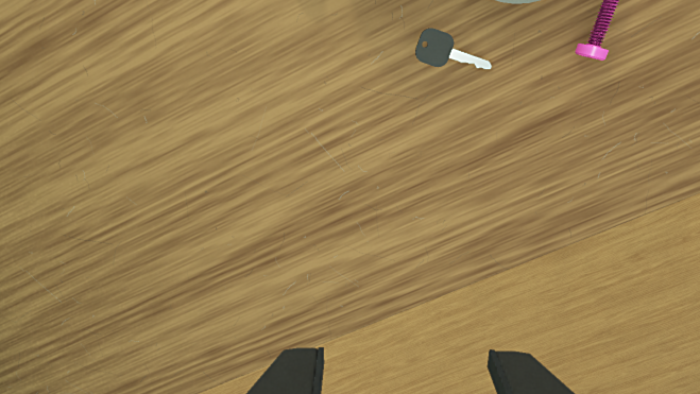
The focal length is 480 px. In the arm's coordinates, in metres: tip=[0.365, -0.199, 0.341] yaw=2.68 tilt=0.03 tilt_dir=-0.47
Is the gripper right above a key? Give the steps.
Key: pixel (443, 50)
Where the gripper would land: (383, 109)
Error right in the picture: about 0.039 m
Error up in the picture: about 0.042 m
Picture right, in the arm's axes = (cos(yaw), sin(yaw)) = (cos(2.68), sin(2.68)) = (-0.895, 0.445)
Picture up, in the arm's axes = (-sin(yaw), cos(yaw)) = (-0.445, -0.895)
Move = error right * picture right + error up * picture up = 0.039 * (-0.895, 0.445) + 0.042 * (-0.445, -0.895) = (-0.054, -0.020) m
New position = tip + move = (0.365, -0.199) + (-0.054, -0.020) = (0.311, -0.219) m
Length of the move = sqrt((-0.054)^2 + (-0.020)^2) = 0.058 m
Lined up (within 0.02 m)? 0.058 >= 0.02, so no
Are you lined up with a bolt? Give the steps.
Bolt: pixel (609, 5)
Where the gripper would land: (383, 109)
Error right in the picture: about 0.139 m
Error up in the picture: about 0.070 m
Picture right, in the arm's axes = (cos(yaw), sin(yaw)) = (cos(2.68), sin(2.68)) = (-0.895, 0.445)
Picture up, in the arm's axes = (-sin(yaw), cos(yaw)) = (-0.445, -0.895)
Move = error right * picture right + error up * picture up = 0.139 * (-0.895, 0.445) + 0.070 * (-0.445, -0.895) = (-0.156, -0.001) m
New position = tip + move = (0.365, -0.199) + (-0.156, -0.001) = (0.209, -0.200) m
Length of the move = sqrt((-0.156)^2 + (-0.001)^2) = 0.156 m
Lined up (within 0.02 m)? 0.156 >= 0.02, so no
